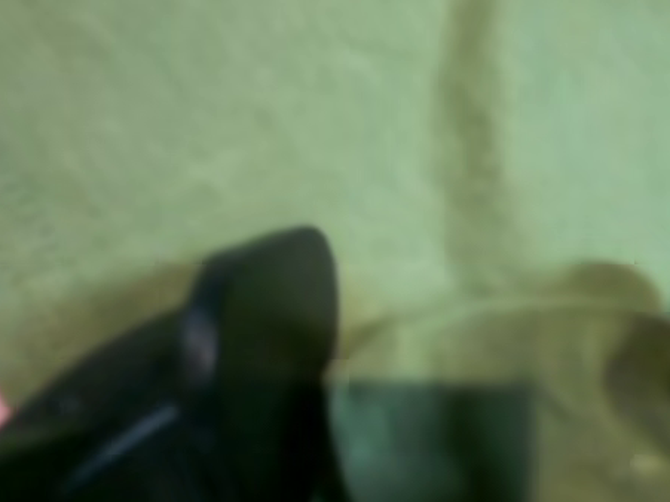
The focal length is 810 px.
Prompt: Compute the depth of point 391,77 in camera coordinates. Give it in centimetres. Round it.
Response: 14 centimetres

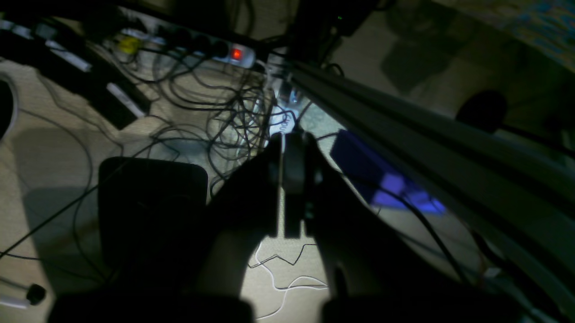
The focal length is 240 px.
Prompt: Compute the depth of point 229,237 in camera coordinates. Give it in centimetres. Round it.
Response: 7 centimetres

